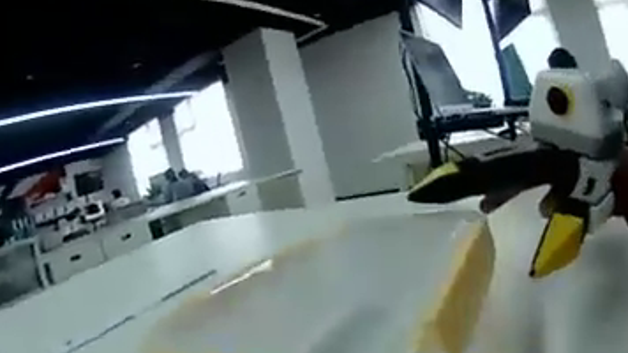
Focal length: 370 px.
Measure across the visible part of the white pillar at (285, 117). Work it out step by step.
Real size ~ 101.3 cm
Edges: (237, 130), (313, 111)
Size in pixels = sqrt((313 - 237)**2 + (130 - 111)**2) = 78 px
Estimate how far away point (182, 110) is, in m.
5.76
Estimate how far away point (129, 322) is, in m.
0.42
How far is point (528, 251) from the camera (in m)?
0.34
